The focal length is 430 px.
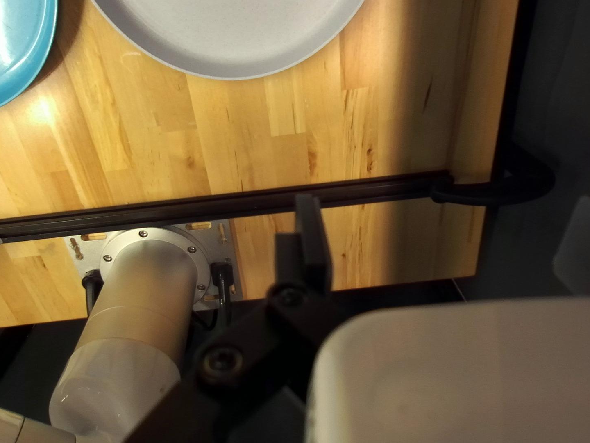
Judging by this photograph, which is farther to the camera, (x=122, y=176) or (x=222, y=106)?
(x=122, y=176)

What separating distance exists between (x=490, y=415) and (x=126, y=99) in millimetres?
411

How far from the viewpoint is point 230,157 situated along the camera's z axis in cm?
44.1

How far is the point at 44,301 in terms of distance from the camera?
20.51 inches

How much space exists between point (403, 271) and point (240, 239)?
0.669ft

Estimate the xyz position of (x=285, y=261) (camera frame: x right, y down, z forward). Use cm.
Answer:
(-0.3, 1.1, 12.3)

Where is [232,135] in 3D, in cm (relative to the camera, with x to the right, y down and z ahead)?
(-6.2, -8.5, 42.9)

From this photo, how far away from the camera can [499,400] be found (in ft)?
0.212

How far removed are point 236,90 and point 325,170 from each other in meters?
0.123

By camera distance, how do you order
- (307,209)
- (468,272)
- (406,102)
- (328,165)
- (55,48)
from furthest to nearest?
(468,272)
(328,165)
(406,102)
(55,48)
(307,209)

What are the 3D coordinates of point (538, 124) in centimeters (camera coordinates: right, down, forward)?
(27.9, -11.1, 52.0)

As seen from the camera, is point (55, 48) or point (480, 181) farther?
point (480, 181)

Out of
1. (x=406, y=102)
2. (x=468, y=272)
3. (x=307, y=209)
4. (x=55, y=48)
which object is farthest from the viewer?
(x=468, y=272)

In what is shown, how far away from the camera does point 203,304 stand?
531 millimetres

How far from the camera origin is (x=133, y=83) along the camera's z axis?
0.392 meters

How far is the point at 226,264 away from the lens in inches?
19.90

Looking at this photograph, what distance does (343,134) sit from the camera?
438 mm

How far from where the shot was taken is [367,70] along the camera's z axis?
40.7 cm

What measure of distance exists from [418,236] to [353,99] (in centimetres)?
18.5

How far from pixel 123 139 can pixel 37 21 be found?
0.121 m

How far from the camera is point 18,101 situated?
1.284 ft

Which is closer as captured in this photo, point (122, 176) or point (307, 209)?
point (307, 209)

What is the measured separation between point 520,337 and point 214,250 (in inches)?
17.43
